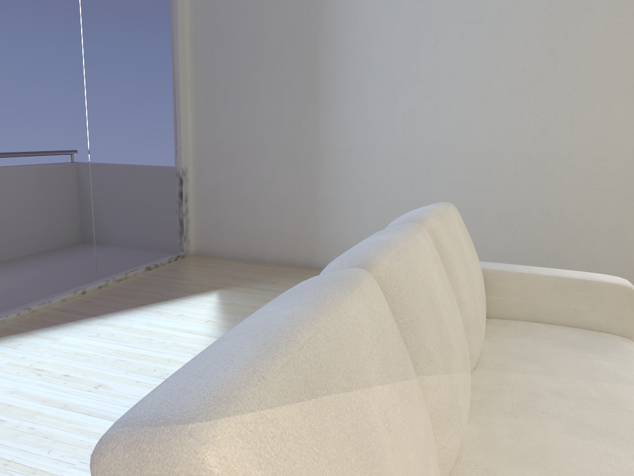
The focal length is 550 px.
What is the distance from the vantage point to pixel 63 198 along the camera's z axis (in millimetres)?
3480

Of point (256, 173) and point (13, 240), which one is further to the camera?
point (256, 173)

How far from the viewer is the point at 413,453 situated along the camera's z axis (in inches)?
33.7

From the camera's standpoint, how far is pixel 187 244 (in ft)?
15.7

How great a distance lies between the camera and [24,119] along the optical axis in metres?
3.16

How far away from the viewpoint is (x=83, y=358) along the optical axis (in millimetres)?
2659

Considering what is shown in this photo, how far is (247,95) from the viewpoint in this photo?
442 centimetres

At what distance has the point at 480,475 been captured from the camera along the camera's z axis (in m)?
1.19

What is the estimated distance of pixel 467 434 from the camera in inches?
53.1

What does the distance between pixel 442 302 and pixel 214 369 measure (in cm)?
83

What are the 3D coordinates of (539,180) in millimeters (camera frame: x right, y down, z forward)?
(1528, -393, 3769)

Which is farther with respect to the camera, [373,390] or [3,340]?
[3,340]

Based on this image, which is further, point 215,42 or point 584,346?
point 215,42

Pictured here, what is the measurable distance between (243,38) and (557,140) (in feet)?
8.13

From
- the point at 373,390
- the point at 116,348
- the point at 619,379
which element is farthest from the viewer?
the point at 116,348

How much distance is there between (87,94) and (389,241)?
119 inches

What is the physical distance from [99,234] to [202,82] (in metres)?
1.57

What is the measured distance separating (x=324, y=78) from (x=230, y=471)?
394 centimetres

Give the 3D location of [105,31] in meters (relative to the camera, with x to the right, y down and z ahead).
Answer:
(-1.42, -1.39, 3.70)

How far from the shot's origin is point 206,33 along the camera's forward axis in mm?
4455

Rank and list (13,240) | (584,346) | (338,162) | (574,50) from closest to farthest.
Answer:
(584,346) < (13,240) < (574,50) < (338,162)

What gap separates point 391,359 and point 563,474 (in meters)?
0.59

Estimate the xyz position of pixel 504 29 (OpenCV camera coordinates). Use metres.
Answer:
(1.26, -1.40, 3.68)
